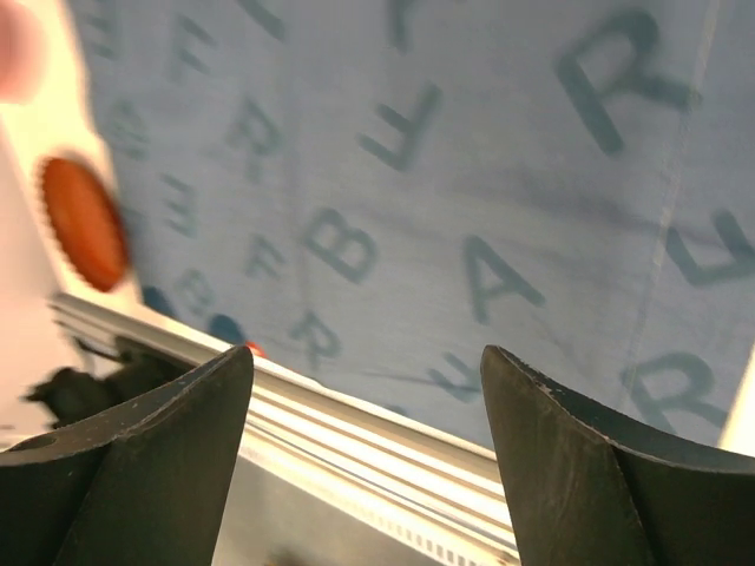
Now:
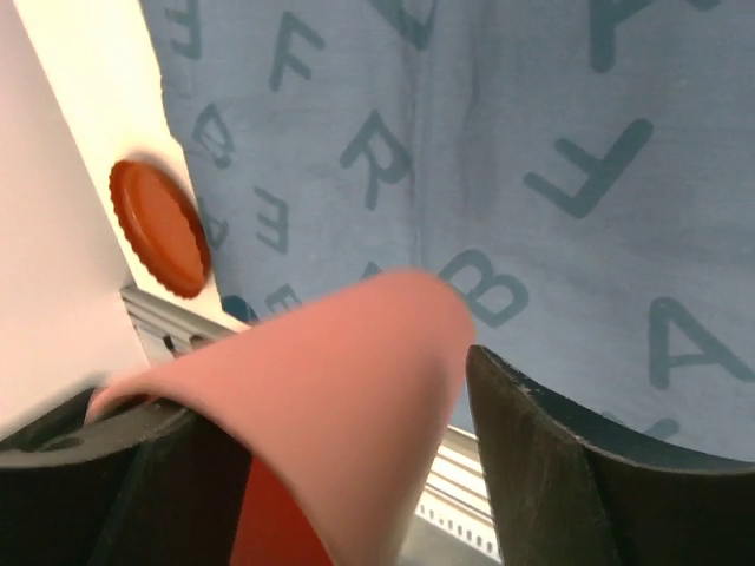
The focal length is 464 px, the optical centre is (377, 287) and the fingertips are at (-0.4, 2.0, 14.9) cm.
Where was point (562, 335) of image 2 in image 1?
[406, 282]
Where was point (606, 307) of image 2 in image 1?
[433, 250]
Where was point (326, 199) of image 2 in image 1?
[220, 179]
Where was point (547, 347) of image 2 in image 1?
[397, 295]
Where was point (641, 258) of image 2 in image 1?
[449, 203]
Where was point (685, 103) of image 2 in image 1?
[458, 69]
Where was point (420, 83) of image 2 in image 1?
[281, 69]
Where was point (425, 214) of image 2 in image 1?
[293, 182]
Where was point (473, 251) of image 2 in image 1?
[330, 211]
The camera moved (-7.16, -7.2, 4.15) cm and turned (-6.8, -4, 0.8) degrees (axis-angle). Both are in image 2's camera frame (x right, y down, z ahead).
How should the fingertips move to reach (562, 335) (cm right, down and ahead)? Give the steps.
In image 1: (406, 282)
Lens distortion: small
Without the rotation = (406, 282) rotated by (6.8, 4, -0.8) degrees = (439, 226)
Disparity in x = 439 − 562 = -123 px
Pixels from centre = 439 − 377 = 62 px
Depth = (focal length × move right − pixels from centre × move ahead) / disparity = (464 × (-7.16) − 62 × 4.15) / (-123) = (-3322.24 − 257.3) / (-123) = -3579.54 / (-123) = 29.1 cm
Right of the camera = (x − centre x) × depth / focal length = (562 − 377) × 29.1 / 464 = 11.6 cm
Down from the camera = (y − centre y) × depth / focal length = (335 − 287) × 29.1 / 464 = 3.0 cm
Offset = (right, down, depth) − fingertips = (11.6, 3.0, 29.1) − (-0.4, 2.0, 14.9) = (12.0, 1.0, 14.2) cm
Between the fingers? no
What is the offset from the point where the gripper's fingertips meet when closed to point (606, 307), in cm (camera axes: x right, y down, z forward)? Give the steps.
In image 1: (433, 250)
Lens distortion: small
Without the rotation = (433, 250) rotated by (6.8, 4, -0.8) degrees = (467, 192)
Disparity in x = 467 − 606 = -139 px
Pixels from centre = 467 − 377 = 90 px
Depth = (focal length × move right − pixels from centre × move ahead) / disparity = (464 × (-7.16) − 90 × 4.15) / (-139) = (-3322.24 − 373.5) / (-139) = -3695.74 / (-139) = 26.6 cm
Right of the camera = (x − centre x) × depth / focal length = (606 − 377) × 26.6 / 464 = 13.1 cm
Down from the camera = (y − centre y) × depth / focal length = (307 − 287) × 26.6 / 464 = 1.1 cm
Offset = (right, down, depth) − fingertips = (13.1, 1.1, 26.6) − (-0.4, 2.0, 14.9) = (13.5, -0.9, 11.7) cm
Between the fingers? no
